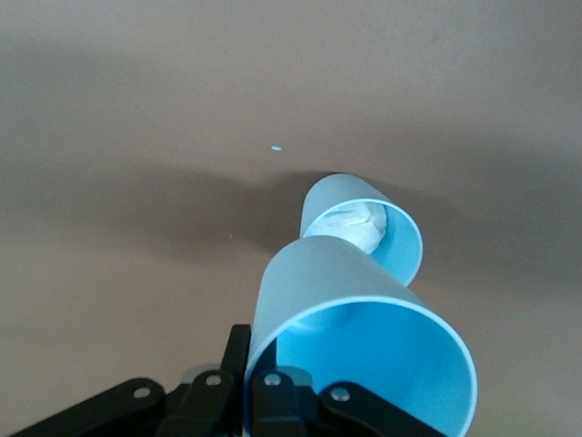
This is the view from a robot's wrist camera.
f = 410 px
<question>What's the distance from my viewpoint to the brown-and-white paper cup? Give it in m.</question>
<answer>Not in this picture</answer>
<question>What's the z-distance of the surface at (173,215) from the camera? Give it in m.</question>
<answer>0.325 m</answer>
